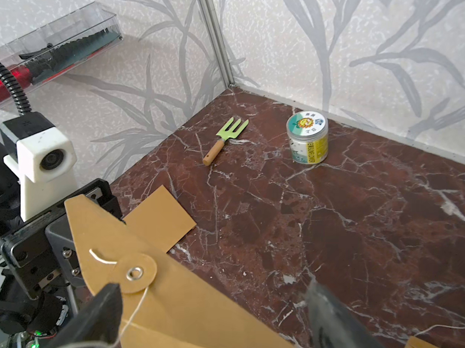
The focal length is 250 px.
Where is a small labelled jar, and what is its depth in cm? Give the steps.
Position in the image: (307, 127)
Edge pixels: (307, 111), (307, 163)
Size in pixels = 163 − 111 = 52 px
Physical size ≈ 11.1 cm
Distance = focal length × physical size ÷ size in pixels = 250 × 11.1 ÷ 52 = 53.4 cm
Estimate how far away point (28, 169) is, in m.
0.187
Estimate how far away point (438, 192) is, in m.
0.451
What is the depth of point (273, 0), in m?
0.622
